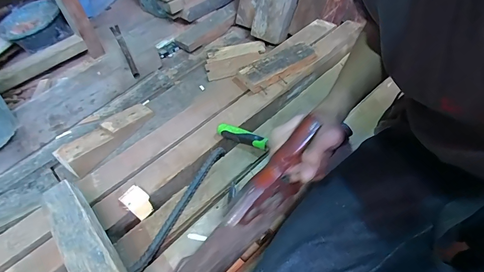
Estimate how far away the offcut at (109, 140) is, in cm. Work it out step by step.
Edges: (65, 169), (145, 105)
Real size across the view ≈ 29.7 cm
Size in the image = √((145 - 65)² + (169 - 105)²) = 102 px
Focal length ≈ 290 px
Depth = focal length · real size / size in the image = 290 · 29.7 / 102 = 84.4 cm
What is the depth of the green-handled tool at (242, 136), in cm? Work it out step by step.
Edges: (217, 127), (266, 145)
Real size across the view ≈ 11.9 cm
Size in the image = √((266 - 217)² + (145 - 127)²) = 52 px
Depth = focal length · real size / size in the image = 290 · 11.9 / 52 = 66.4 cm
